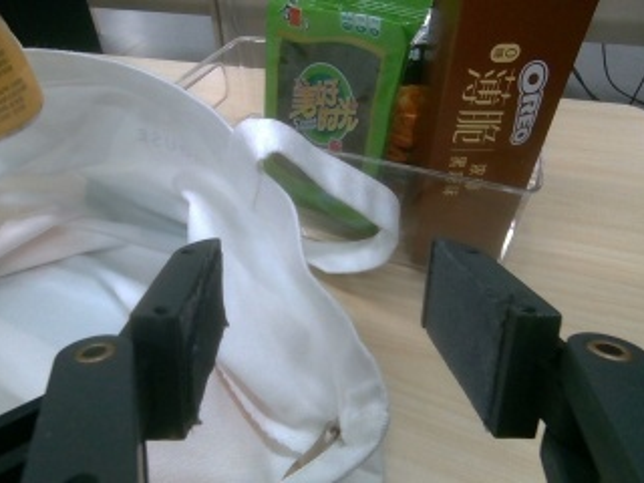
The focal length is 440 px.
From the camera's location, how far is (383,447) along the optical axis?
21.0 centimetres

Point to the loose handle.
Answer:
[333, 202]

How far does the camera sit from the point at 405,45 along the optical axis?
0.739ft

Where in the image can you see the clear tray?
(421,176)

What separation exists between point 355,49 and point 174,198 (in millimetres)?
144

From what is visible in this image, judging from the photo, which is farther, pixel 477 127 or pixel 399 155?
pixel 399 155

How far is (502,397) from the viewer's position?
0.253 ft

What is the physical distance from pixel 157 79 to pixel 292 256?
10.6 cm

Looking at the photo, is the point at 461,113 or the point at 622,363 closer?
the point at 622,363

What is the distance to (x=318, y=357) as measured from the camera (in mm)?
166

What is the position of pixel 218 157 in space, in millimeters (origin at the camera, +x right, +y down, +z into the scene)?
(-49, -39, 202)

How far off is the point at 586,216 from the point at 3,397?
39.0 cm

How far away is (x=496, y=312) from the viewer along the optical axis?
0.076 m

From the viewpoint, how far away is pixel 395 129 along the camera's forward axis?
0.282m

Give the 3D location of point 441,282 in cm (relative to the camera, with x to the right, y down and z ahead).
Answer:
(2.5, 0.9, 9.6)

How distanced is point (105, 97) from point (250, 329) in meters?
0.173

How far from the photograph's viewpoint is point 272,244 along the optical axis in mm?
185

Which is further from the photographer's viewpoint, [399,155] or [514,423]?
[399,155]

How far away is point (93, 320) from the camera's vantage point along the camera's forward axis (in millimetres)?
256
